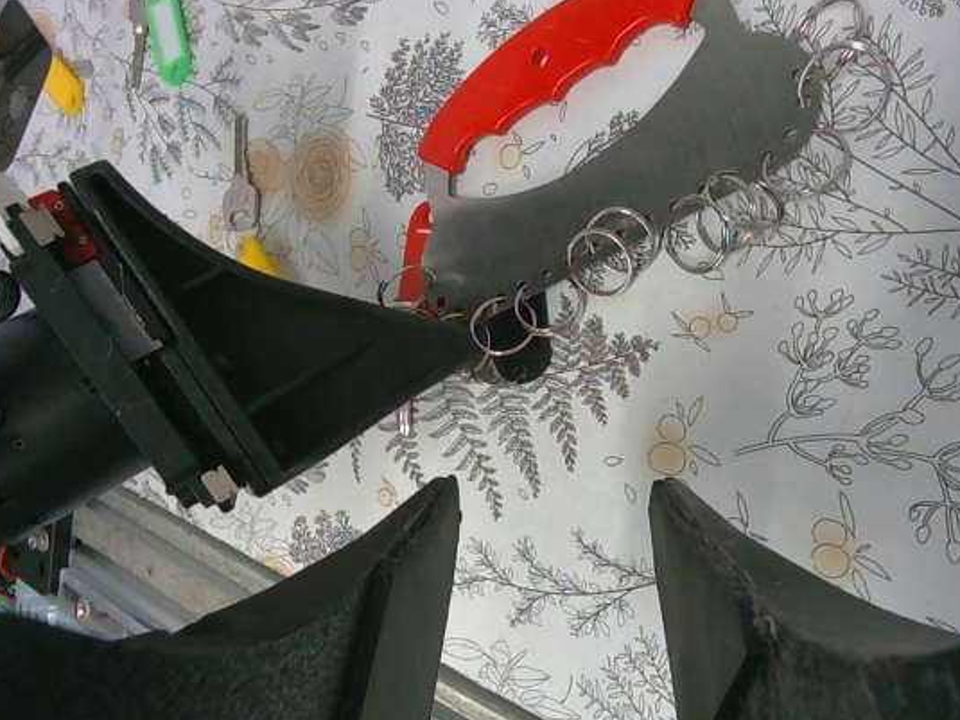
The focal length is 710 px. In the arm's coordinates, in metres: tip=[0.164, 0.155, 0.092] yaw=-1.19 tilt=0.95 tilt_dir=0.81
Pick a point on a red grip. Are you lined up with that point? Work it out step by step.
Red grip: pixel (582, 35)
Going straight down, the gripper lands at: (697, 451)
Gap right in the picture ≈ -0.038 m
Gap up in the picture ≈ 0.139 m
Picture right, in the arm's axes = (cos(yaw), sin(yaw)) = (cos(-1.19), sin(-1.19)) = (0.372, -0.928)
Picture up, in the arm's axes = (-sin(yaw), cos(yaw)) = (0.928, 0.372)
Move = gap right × picture right + gap up × picture up = -0.038 × (0.372, -0.928) + 0.139 × (0.928, 0.372) = (0.115, 0.087) m
Target = tip + move = (0.164, 0.155) + (0.115, 0.087) = (0.279, 0.242) m
Distance to move = √(0.115² + 0.087²) = 0.144 m
Lined up (within 0.02 m)? 0.144 ≥ 0.02, so no
